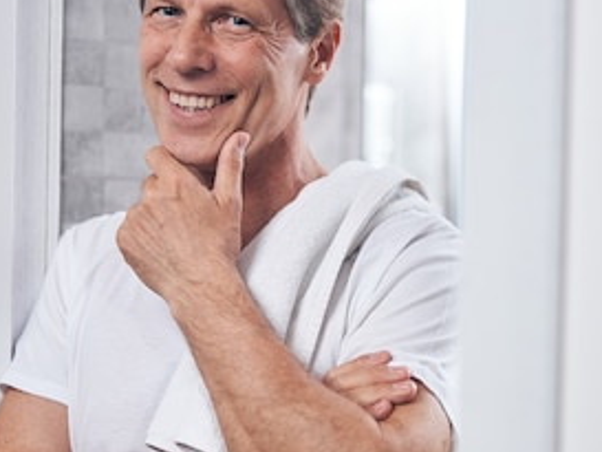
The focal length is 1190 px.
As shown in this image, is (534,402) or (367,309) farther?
(367,309)

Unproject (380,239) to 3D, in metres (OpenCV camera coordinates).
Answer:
(0.09, 0.01, 1.29)

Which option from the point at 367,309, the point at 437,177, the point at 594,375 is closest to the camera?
the point at 594,375

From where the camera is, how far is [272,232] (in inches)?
52.3

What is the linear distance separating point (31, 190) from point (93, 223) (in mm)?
93

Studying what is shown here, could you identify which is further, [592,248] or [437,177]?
[437,177]

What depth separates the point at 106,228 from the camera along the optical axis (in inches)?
57.7

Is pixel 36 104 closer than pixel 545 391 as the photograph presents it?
No

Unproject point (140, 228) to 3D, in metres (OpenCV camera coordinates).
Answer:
(-0.18, 0.00, 1.31)

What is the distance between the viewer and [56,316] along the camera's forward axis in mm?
1394

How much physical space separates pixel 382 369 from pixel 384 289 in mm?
113

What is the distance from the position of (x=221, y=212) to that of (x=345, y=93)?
974mm

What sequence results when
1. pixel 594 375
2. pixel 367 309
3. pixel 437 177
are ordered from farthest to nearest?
1. pixel 437 177
2. pixel 367 309
3. pixel 594 375

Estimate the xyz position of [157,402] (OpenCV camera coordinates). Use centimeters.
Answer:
(-16, 19, 131)

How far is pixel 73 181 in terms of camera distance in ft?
6.59

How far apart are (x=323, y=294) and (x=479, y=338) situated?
0.73 metres

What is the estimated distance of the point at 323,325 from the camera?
1.27 meters

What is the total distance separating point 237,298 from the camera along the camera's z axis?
1.20 m

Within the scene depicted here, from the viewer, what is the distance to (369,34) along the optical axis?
2.28m

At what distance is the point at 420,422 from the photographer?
3.77 ft

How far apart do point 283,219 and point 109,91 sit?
79 centimetres

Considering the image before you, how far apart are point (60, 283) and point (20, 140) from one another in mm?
174

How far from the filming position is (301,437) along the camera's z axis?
1.10 m
